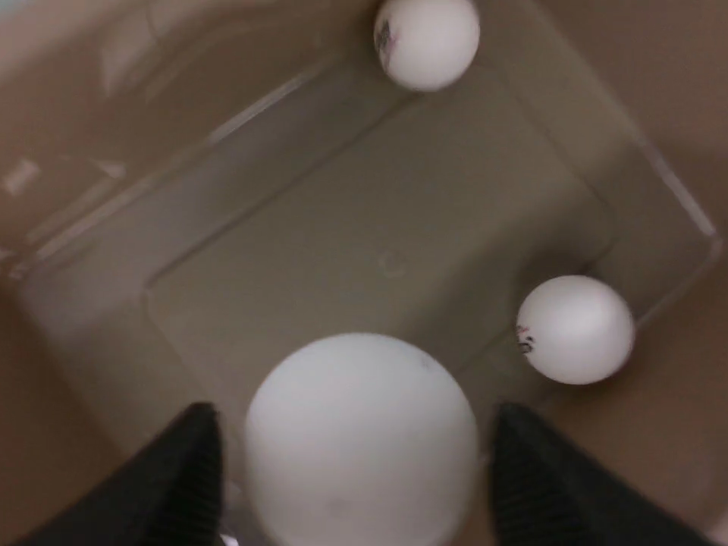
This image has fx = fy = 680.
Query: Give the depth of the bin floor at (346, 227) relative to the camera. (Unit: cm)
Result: Roughly 25.9 cm from the viewpoint.
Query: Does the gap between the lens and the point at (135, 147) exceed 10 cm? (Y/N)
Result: Y
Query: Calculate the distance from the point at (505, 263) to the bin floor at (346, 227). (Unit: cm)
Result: Best guess: 6.4 cm.
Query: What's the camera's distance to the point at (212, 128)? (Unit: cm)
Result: Approximately 25.8 cm.
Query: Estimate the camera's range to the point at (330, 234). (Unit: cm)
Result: Depth: 25.8 cm.
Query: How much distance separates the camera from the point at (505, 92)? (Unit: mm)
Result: Looks like 286 mm.
